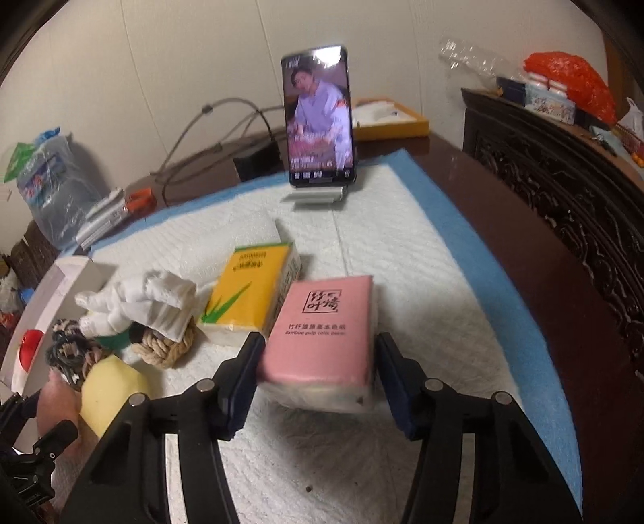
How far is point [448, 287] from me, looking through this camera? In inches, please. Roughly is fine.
6 inches.
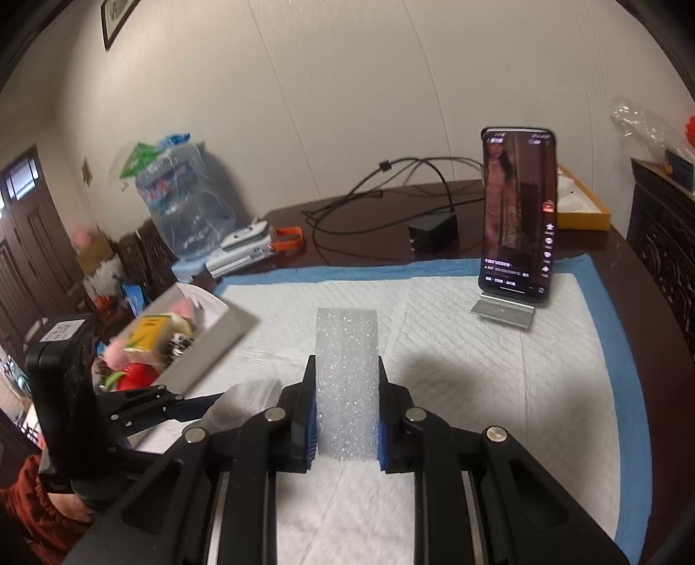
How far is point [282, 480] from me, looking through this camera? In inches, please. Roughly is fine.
6 inches.
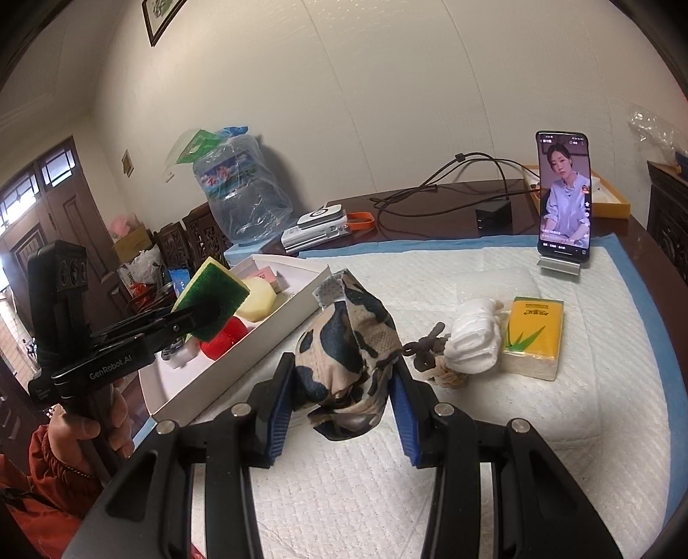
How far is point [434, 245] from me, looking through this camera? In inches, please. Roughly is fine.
15 inches.
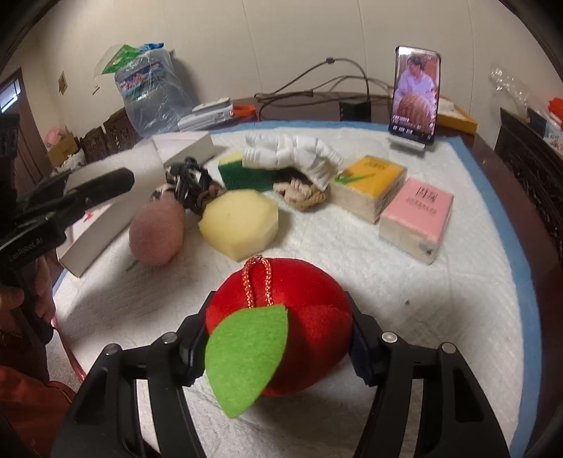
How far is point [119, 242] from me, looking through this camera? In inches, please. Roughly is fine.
9 inches.
